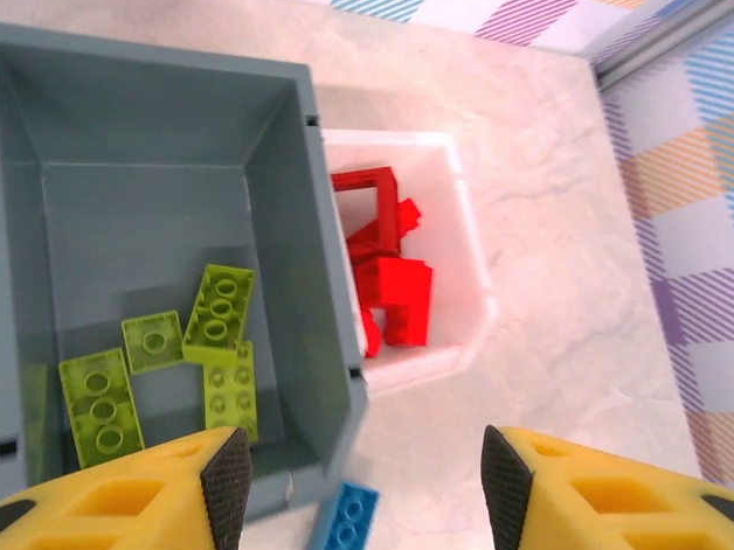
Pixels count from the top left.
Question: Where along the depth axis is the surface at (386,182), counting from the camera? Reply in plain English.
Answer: In camera coordinates, the surface at (386,182) has a depth of 0.333m.

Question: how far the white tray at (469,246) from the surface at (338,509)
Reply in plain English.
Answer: In the real scene, the white tray at (469,246) and the surface at (338,509) are separated by 0.206m, point to point.

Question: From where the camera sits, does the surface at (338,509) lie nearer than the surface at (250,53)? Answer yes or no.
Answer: Yes.

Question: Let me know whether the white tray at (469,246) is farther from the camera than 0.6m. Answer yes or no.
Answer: No.

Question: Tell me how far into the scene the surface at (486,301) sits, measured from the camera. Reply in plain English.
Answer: Looking through the camera, the surface at (486,301) is about 0.332m away.

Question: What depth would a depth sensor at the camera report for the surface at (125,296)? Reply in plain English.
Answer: Looking through the camera, the surface at (125,296) is about 0.289m away.

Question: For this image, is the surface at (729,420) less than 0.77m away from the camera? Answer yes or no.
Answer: Yes.

